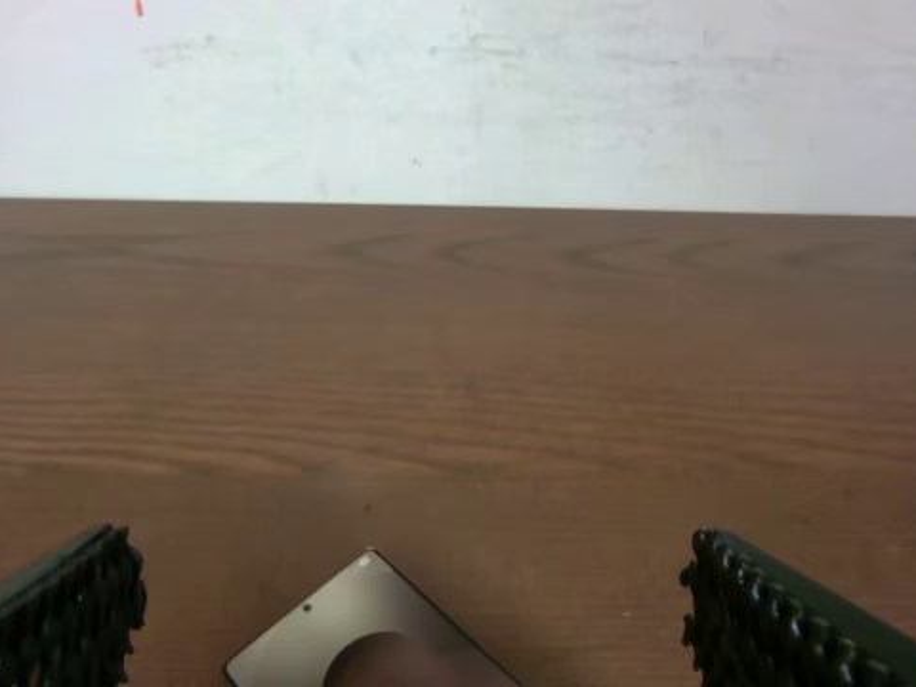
Test item: indicate whether the phone at column 367, row 636 is located left or right of the gripper. left
In the end effector frame, what up/down move lines me up with the phone at column 367, row 636, in inches? Round it. Use signs: + is up. -5
The phone at column 367, row 636 is how far from the camera, in inches? Round it. 10
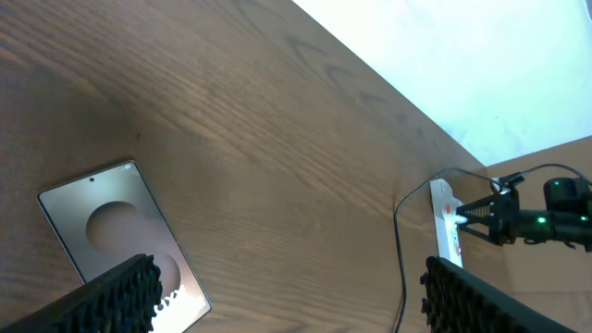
Test item: indicate whether the phone at column 104, row 214 is located left or right of the gripper. left
The phone at column 104, row 214 is how far from the camera, in inches? Round it. 10
